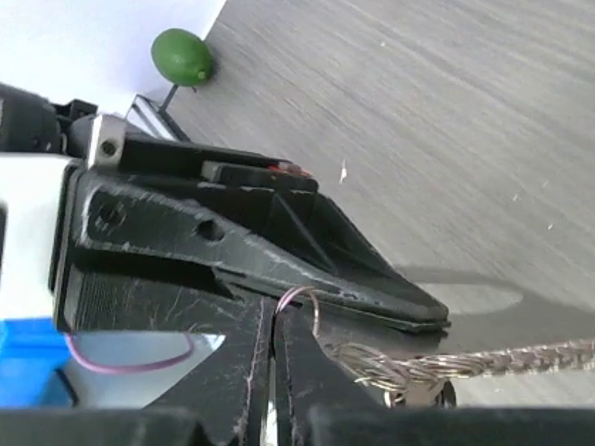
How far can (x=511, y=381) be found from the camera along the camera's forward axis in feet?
1.303

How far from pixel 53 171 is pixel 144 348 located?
53.9 cm

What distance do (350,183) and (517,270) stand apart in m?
0.177

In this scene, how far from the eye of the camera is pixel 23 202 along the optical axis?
184 mm

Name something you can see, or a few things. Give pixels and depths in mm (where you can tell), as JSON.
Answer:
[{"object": "chain", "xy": [494, 361]}, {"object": "green fruit", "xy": [183, 56], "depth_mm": 670}]

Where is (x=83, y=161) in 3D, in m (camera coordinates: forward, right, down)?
(0.192, -0.074, -0.021)

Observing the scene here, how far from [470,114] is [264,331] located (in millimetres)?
387

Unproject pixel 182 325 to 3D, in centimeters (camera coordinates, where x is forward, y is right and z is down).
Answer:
(19.2, -4.0, 3.6)

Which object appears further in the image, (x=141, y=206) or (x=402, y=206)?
(x=402, y=206)

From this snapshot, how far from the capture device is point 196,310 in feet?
0.624

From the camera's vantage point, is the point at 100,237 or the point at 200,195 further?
the point at 200,195

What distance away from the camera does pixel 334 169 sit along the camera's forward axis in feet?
1.784

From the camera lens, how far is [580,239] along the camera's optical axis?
386 mm

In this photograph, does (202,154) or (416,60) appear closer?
(202,154)

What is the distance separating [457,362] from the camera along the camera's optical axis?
16.2 cm

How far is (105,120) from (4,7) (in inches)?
22.34

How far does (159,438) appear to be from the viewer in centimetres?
3.3

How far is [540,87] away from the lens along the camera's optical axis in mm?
425
